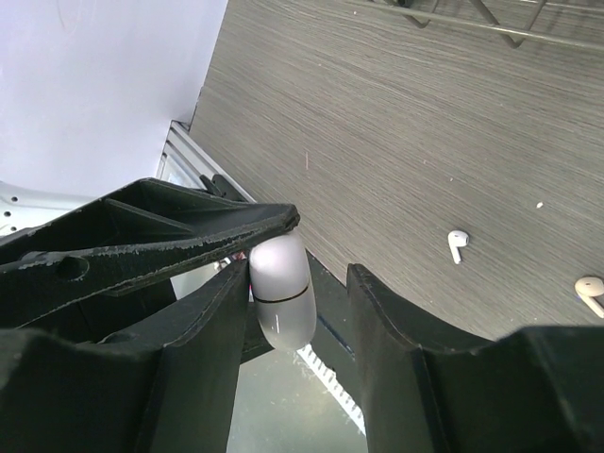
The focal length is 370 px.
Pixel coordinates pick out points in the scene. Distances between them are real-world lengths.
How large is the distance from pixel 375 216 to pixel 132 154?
1.823ft

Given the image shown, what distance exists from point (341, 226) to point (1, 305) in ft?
1.224

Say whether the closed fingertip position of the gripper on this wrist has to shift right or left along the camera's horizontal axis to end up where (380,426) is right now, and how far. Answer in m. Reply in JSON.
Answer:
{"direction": "right", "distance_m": 0.020}

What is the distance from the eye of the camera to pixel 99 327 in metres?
0.155

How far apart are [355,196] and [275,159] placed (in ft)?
0.514

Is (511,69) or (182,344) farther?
(511,69)

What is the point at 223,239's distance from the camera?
136 mm

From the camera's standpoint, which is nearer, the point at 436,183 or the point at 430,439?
the point at 430,439

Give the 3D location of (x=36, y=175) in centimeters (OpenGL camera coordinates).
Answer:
(-48.1, 9.2, -65.8)

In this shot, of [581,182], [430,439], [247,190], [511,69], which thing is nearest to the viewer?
[430,439]

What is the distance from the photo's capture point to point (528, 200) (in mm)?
313

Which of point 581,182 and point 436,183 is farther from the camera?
point 436,183

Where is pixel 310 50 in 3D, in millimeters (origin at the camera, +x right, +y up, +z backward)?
(9, 234, -491)

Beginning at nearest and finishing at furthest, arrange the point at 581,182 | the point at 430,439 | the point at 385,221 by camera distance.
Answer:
the point at 430,439
the point at 581,182
the point at 385,221

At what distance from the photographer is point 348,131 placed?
1.466ft

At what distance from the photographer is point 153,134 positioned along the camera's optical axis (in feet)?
2.468

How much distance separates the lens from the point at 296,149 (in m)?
0.510

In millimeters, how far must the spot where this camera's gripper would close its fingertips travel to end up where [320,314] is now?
343

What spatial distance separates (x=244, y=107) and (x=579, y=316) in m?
0.508

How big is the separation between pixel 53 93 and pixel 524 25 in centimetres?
67.2

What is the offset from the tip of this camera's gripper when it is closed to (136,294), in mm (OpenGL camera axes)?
(-76, -14, -23)

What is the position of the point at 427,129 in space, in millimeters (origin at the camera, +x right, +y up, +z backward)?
(127, 99, -377)

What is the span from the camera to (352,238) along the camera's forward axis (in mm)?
444

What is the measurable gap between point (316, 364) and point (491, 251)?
26.5 centimetres

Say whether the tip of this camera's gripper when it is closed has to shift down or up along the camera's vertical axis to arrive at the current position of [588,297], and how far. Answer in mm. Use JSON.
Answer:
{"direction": "down", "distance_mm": 37}

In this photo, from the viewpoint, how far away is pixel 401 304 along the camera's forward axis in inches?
3.80

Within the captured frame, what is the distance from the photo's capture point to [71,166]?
68.7 centimetres
